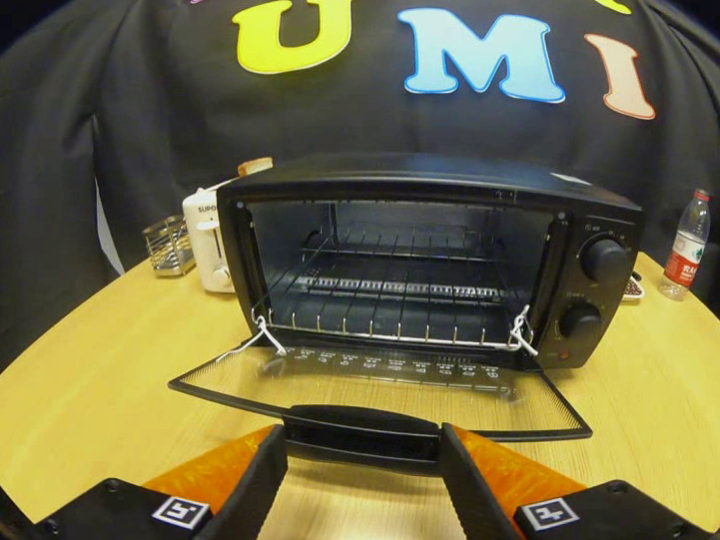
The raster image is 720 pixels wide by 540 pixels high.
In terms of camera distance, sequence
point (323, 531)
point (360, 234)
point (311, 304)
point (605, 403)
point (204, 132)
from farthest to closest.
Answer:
point (204, 132) → point (360, 234) → point (311, 304) → point (605, 403) → point (323, 531)

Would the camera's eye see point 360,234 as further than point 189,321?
Yes

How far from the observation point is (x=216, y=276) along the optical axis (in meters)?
0.408

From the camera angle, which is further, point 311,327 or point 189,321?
point 189,321

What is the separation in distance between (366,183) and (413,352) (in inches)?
6.74

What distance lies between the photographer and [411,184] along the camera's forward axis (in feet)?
0.688

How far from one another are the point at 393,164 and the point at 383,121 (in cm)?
41.7

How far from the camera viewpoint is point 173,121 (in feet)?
2.158

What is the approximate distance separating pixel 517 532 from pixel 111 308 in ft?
1.911

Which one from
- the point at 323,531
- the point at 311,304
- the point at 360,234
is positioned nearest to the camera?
the point at 323,531

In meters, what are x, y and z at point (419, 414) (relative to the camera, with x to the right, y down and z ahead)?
(0.047, 0.130, 0.232)

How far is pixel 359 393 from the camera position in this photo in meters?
0.256

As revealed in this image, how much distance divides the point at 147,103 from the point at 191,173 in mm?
313

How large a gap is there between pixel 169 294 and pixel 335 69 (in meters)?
0.604

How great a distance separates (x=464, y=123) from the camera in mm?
596

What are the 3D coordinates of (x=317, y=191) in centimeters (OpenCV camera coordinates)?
(-3.0, -6.5, 22.5)

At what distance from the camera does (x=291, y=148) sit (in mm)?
669

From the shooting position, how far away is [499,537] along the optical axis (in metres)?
0.051

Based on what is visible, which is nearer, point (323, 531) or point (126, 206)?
point (323, 531)

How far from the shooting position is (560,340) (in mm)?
244

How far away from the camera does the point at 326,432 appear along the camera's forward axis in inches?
5.33

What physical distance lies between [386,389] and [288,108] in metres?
0.672

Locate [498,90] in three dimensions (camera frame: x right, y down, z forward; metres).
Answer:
(0.282, -0.448, 0.548)
